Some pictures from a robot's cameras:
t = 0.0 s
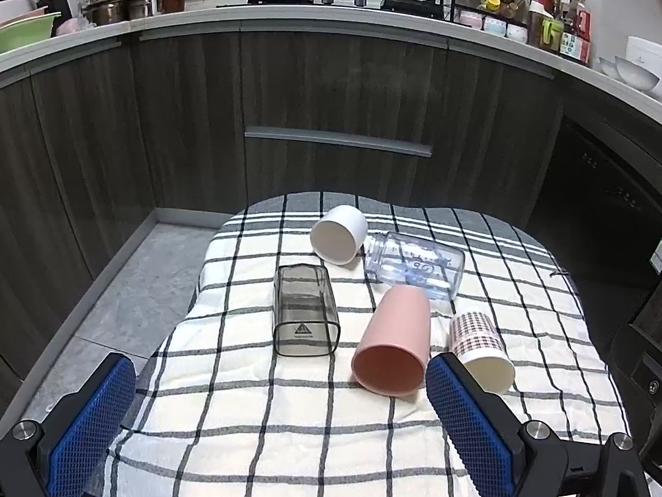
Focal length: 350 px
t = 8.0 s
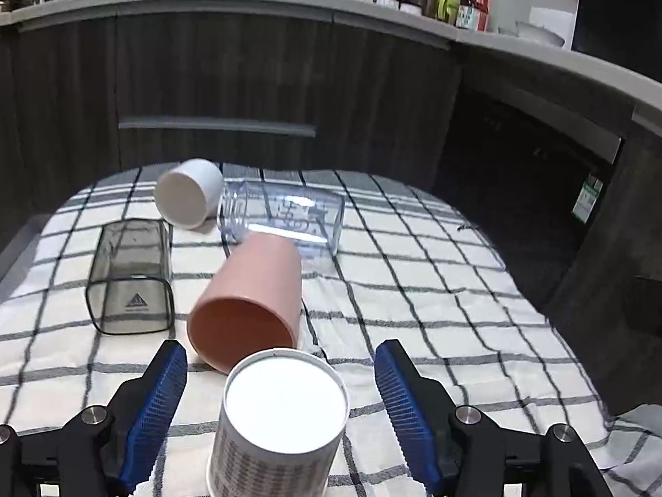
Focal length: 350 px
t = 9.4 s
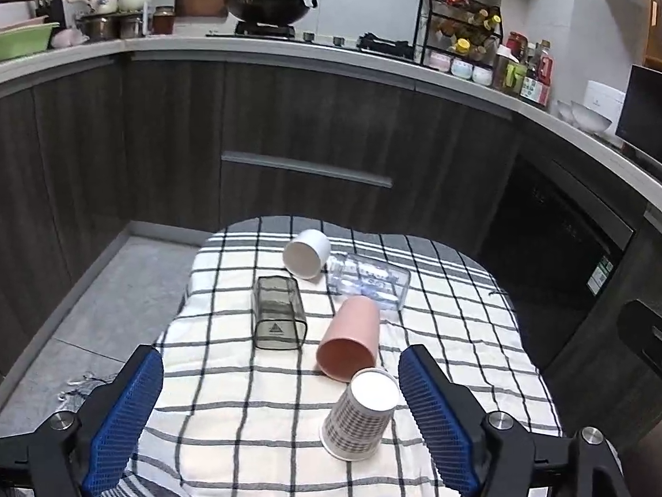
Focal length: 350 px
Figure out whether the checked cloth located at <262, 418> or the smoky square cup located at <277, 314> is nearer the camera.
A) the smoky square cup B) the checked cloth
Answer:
B
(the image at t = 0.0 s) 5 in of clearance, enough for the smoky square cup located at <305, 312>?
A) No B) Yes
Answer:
B
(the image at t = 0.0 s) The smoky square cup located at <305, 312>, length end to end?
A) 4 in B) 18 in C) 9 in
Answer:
A
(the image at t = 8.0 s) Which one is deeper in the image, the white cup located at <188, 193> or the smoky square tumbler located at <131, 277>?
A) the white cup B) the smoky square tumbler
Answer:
A
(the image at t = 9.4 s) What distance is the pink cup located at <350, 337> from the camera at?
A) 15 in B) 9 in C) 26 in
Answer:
A
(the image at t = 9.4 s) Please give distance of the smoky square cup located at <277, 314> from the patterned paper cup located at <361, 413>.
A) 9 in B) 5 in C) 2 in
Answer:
A
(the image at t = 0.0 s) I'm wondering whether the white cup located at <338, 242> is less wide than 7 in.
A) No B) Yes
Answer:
B
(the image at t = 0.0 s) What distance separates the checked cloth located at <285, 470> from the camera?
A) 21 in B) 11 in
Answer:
B
